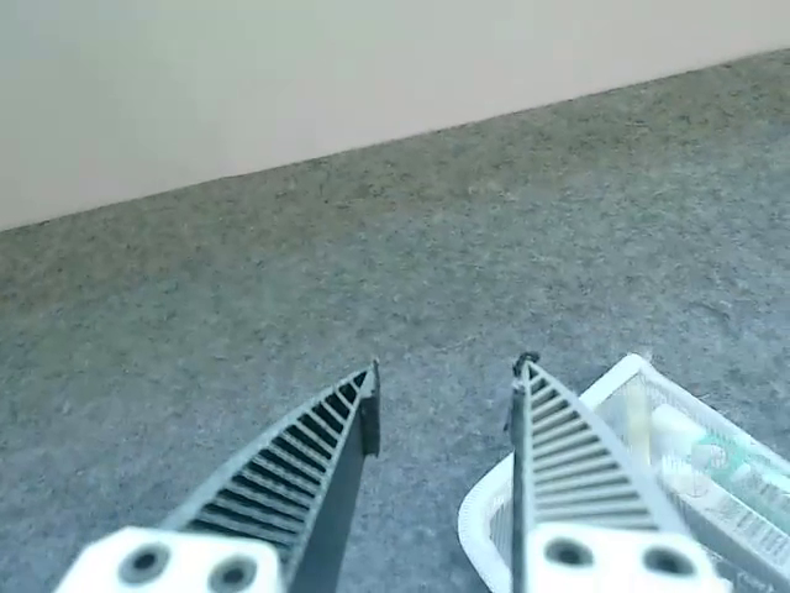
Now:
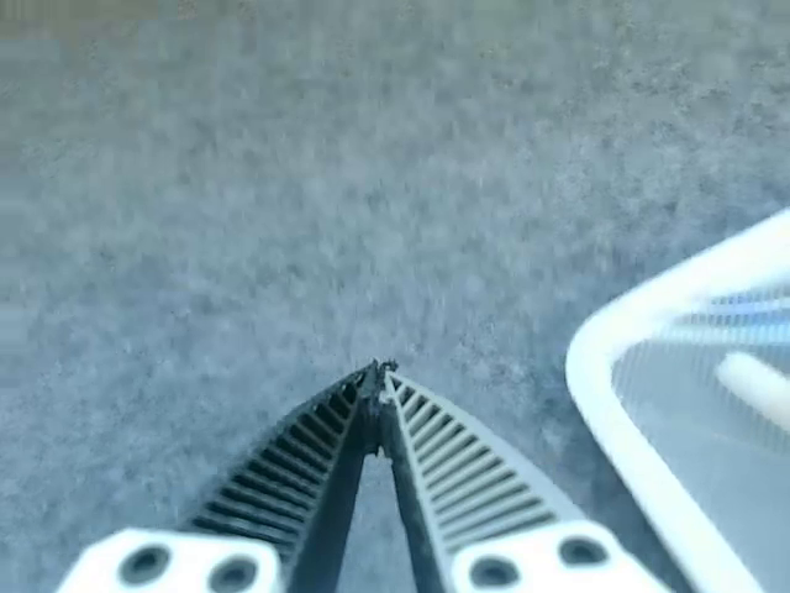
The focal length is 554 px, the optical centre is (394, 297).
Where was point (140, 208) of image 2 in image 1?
[145, 444]
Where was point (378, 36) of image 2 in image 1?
[312, 290]
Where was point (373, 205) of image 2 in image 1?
hidden
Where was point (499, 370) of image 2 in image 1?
[419, 534]
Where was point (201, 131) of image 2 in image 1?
[188, 376]
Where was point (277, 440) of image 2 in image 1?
on the gripper
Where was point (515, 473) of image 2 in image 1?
on the gripper
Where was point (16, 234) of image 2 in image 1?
[46, 476]
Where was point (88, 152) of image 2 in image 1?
[99, 402]
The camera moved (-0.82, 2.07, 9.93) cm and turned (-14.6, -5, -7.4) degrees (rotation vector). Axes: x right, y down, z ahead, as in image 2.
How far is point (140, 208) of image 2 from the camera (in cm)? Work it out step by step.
Same point in image 1: (145, 444)
Lens distortion: small
Corrected for the turn = (145, 444) rotated by (14.6, 5, 7.4) degrees = (200, 269)
Disparity in y = 269 - 208 = 61 px
Pixels from centre = 269 - 297 = -28 px
Depth = (focal length * move down - pixels from centre * move ahead) / disparity = (554 * 2.07 - (-28) * 9.93) / 61 = (1146.78 - (-278.04)) / 61 = 1424.82 / 61 = 23.4 cm
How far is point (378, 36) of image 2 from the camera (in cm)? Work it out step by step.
Same point in image 1: (312, 290)
Lens distortion: small
Corrected for the turn = (312, 290) rotated by (14.6, 5, 7.4) degrees = (370, 138)
Disparity in y = 138 - 36 = 102 px
Pixels from centre = 138 - 297 = -159 px
Depth = (focal length * move down - pixels from centre * move ahead) / disparity = (554 * 2.07 - (-159) * 9.93) / 102 = (1146.78 - (-1578.87)) / 102 = 2725.65 / 102 = 26.7 cm
